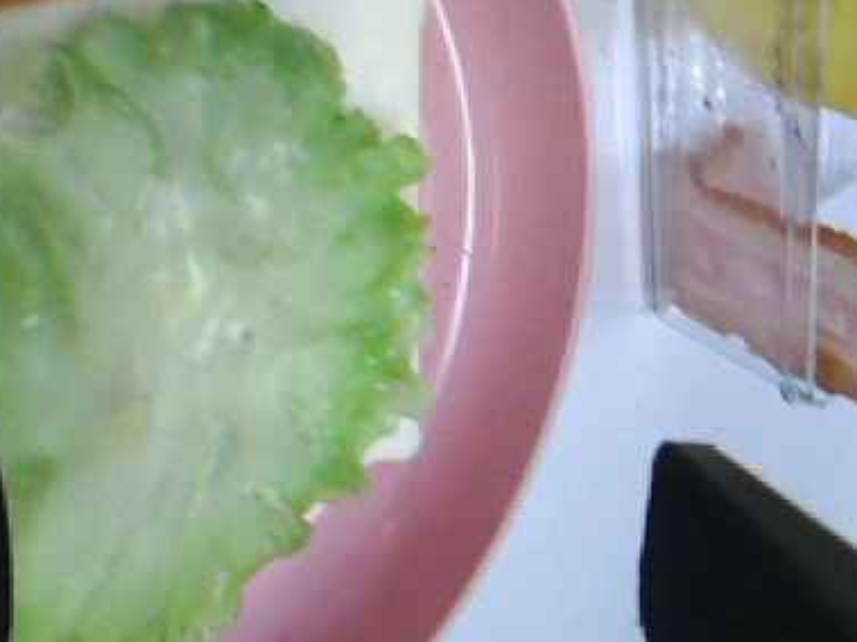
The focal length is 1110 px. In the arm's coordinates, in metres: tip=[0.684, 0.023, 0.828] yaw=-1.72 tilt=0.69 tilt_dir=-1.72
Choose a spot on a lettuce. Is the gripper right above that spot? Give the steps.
Lettuce: at (175, 299)
Spot straight below the gripper: (42, 320)
Gap right in the image ≈ 0.024 m
Gap up in the image ≈ -0.004 m
Image right, in the arm's axes = (cos(yaw), sin(yaw)) = (cos(-1.72), sin(-1.72)) = (-0.149, -0.989)
Image up, in the arm's axes = (-sin(yaw), cos(yaw)) = (0.989, -0.149)
Move = gap right · image right + gap up · image up = 0.024 · (-0.149, -0.989) + (-0.004) · (0.989, -0.149) = (-0.008, -0.023) m
New position = tip + move = (0.684, 0.023) + (-0.008, -0.023) = (0.676, 0.000) m
Distance to move = √((-0.008)² + (-0.023)²) = 0.024 m
Lined up (within 0.02 m)? 0.024 ≥ 0.02, so no
